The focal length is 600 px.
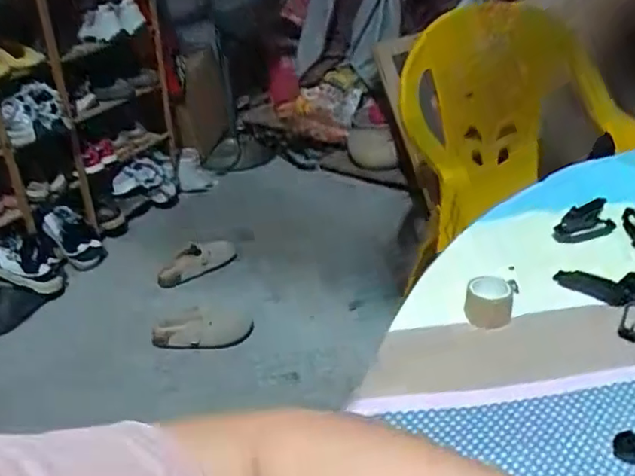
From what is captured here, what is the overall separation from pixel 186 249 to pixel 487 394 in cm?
176.4

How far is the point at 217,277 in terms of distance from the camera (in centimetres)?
201.6

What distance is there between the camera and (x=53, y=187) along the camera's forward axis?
2.045m

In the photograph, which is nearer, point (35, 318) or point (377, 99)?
point (35, 318)

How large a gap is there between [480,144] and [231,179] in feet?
4.543

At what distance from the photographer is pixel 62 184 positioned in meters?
2.078

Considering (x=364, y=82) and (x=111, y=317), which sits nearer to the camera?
(x=111, y=317)

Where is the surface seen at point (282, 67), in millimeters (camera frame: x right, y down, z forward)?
(-161, -792, 2794)

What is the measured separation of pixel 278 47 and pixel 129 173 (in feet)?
2.861

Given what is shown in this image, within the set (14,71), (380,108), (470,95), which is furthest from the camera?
(380,108)

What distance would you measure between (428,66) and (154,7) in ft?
4.870

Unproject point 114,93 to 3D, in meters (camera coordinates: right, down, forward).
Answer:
(-0.759, -0.541, 2.246)

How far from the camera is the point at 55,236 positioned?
2.038 metres

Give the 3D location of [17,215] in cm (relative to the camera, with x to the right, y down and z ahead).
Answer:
(-96.7, -7.2, 194.0)

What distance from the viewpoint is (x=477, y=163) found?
1724mm

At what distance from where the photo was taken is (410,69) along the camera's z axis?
164.8 centimetres

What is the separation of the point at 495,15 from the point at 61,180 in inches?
58.84

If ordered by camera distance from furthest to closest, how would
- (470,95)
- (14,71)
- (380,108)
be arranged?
1. (380,108)
2. (14,71)
3. (470,95)

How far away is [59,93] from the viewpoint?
194.5 centimetres

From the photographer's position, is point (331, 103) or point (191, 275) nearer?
point (191, 275)

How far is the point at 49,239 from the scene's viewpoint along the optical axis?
2.022 metres

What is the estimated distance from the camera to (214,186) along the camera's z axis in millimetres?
2660

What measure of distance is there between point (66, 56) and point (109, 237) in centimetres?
69.0
